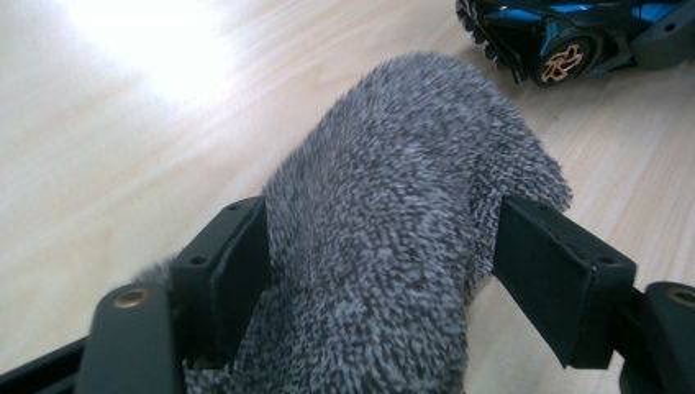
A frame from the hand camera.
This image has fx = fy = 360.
point x=256, y=296 distance from the cloth located at x=394, y=222: 4 cm
range to point x=440, y=319: 7 cm
spatial distance point x=215, y=268 to point x=207, y=186: 9 cm
Euclidean point x=440, y=319–point x=212, y=335: 5 cm
range point x=49, y=128 to point x=530, y=219: 21 cm
the cloth located at x=394, y=222 depth: 9 cm
point x=207, y=186 distance to camera: 15 cm
